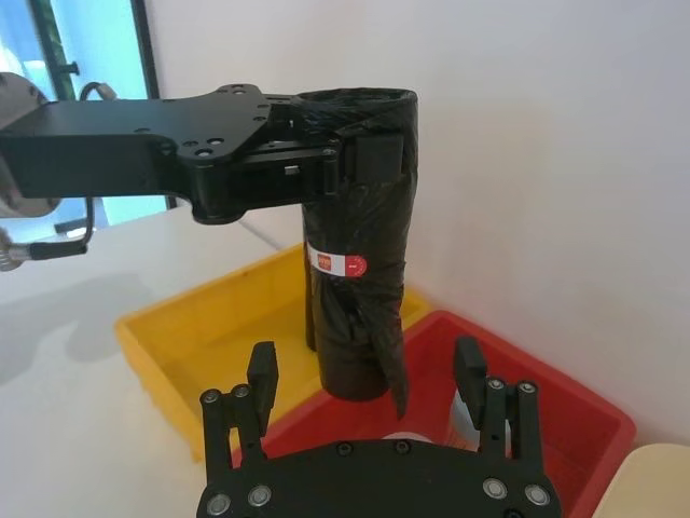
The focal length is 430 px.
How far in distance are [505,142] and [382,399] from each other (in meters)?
0.233

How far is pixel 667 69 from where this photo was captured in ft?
0.702

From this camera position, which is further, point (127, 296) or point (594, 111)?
point (127, 296)

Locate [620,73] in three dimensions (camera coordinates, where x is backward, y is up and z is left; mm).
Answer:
(-231, 102, -153)

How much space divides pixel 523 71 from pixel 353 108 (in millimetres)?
165

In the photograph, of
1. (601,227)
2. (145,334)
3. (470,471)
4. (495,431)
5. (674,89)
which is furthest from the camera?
(145,334)

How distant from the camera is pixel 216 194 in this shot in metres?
0.153

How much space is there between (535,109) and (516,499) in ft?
0.826

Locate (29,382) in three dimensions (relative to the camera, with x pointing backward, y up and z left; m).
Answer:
(-0.406, -0.119, 0.301)

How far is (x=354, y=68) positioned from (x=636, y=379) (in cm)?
34.2

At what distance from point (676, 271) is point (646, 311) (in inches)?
1.36

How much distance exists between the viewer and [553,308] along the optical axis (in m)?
0.323

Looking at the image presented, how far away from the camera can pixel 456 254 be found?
1.262ft

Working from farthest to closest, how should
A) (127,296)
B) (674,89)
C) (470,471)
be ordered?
(127,296), (674,89), (470,471)

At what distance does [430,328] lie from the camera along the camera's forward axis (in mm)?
377

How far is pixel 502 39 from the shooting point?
0.276m

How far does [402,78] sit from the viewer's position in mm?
358

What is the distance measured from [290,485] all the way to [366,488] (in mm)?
18

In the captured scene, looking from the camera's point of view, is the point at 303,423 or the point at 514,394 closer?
the point at 514,394

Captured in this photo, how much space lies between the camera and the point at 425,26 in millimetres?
320

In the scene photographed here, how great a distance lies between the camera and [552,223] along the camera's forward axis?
0.298 m

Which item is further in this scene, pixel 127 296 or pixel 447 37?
pixel 127 296

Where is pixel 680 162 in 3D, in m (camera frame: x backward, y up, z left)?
(-0.224, 0.052, -0.180)
